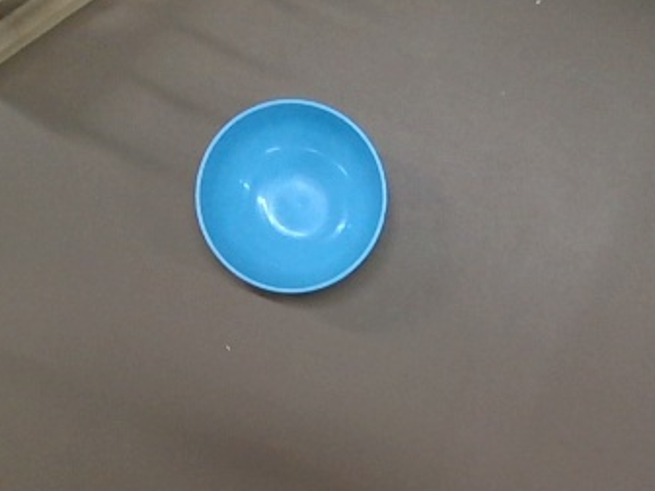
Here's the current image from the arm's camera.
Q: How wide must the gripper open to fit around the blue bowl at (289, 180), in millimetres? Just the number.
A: 135
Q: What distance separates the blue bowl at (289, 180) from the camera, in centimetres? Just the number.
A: 56.2
